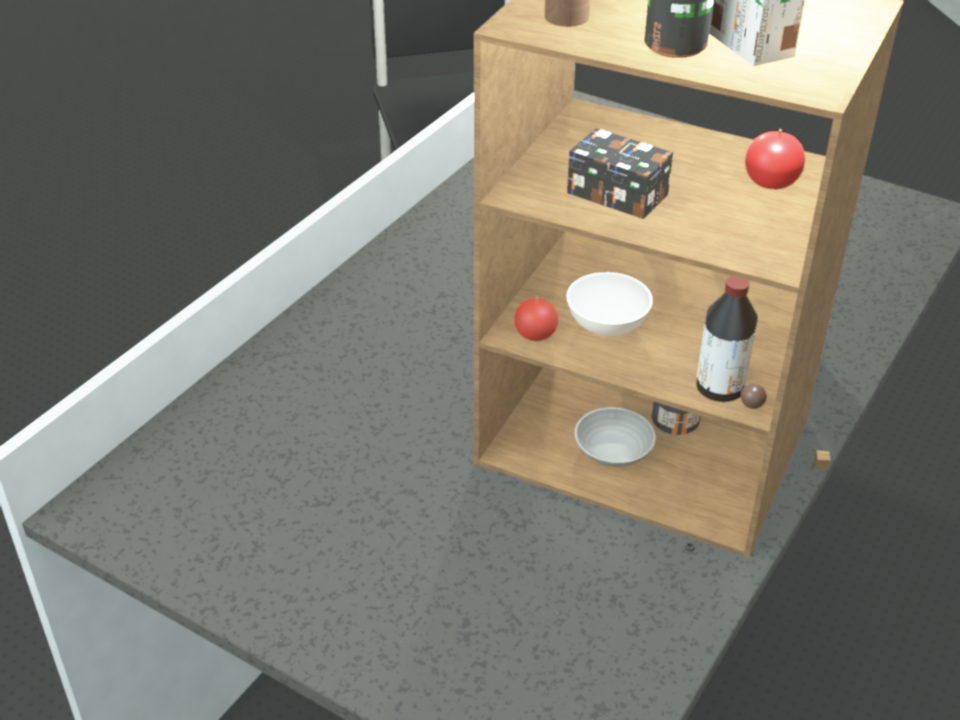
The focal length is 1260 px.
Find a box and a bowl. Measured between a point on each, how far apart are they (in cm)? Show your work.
Box: at (619, 173), depth ≈ 158.7 cm
Bowl: at (609, 303), depth ≈ 184.2 cm
Offset in the image plane ≈ 15.3 cm
Depth offset = 184.2 − 158.7 = 25.5 cm
Total distance = √(offset in the image plane² + depth offset²) = √(15.3² + 25.5²) = 29.7 cm
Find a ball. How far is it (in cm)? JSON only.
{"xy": [753, 396], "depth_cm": 165.7}
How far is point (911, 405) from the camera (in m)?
3.29
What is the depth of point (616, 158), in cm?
159.6
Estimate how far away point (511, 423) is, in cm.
200.0
